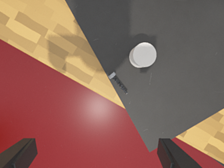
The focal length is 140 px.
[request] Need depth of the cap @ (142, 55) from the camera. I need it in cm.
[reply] roughly 19.2 centimeters
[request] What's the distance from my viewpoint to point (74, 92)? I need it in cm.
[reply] roughly 101.7 centimeters
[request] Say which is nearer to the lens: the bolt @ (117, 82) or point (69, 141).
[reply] the bolt @ (117, 82)
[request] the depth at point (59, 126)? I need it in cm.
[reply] roughly 103.0 centimeters
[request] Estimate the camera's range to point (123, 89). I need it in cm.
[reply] roughly 21.4 centimeters
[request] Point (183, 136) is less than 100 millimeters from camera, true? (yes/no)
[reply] no
